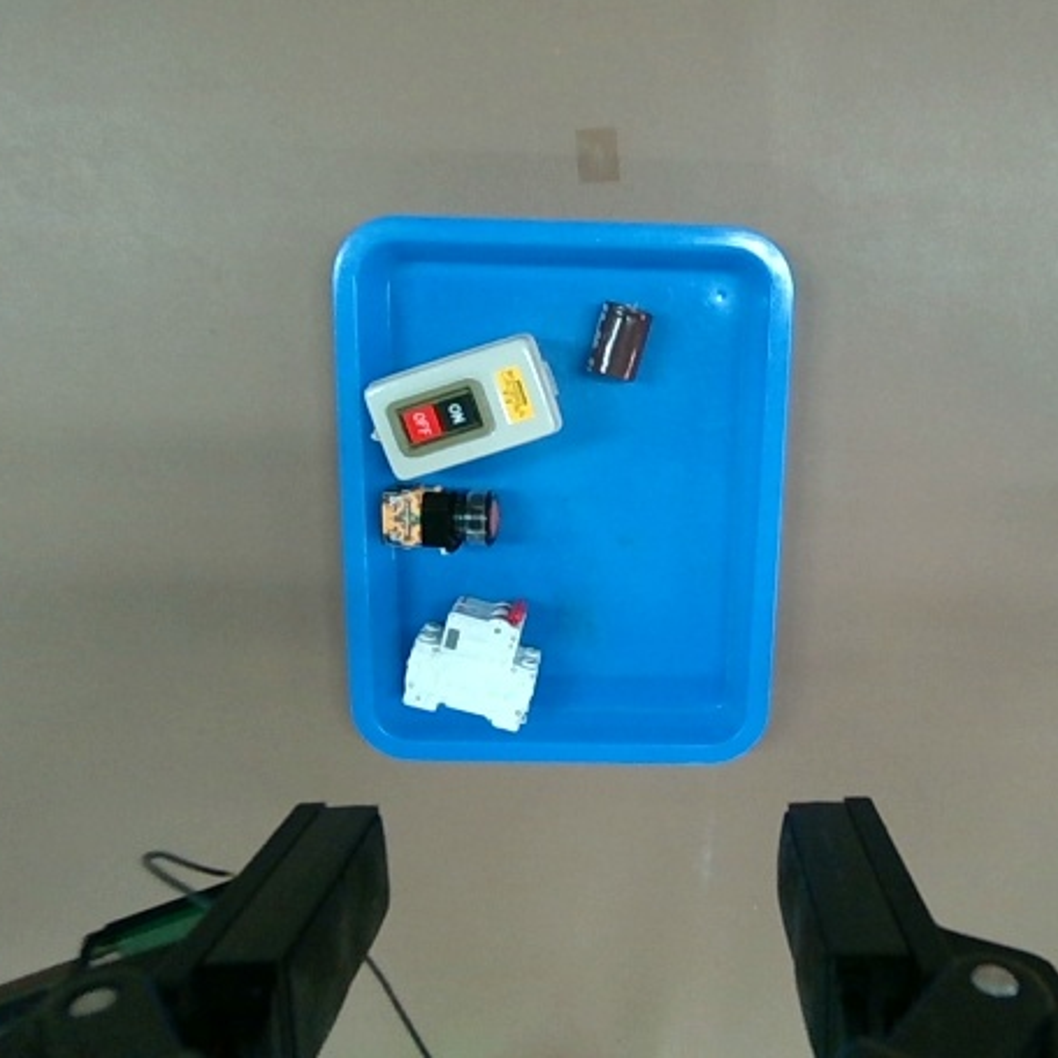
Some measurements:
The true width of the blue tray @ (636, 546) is 261 mm.
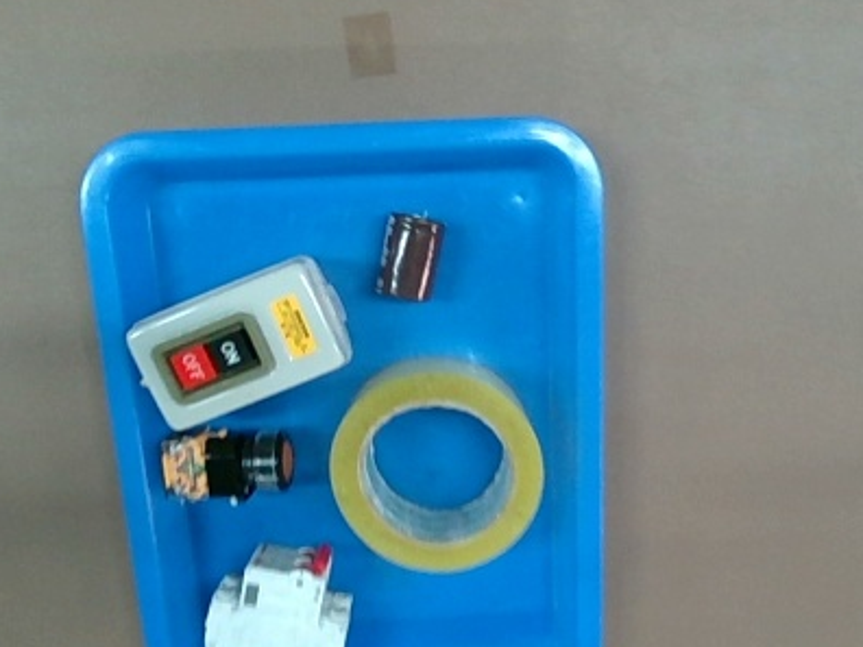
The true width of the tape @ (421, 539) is 114 mm.
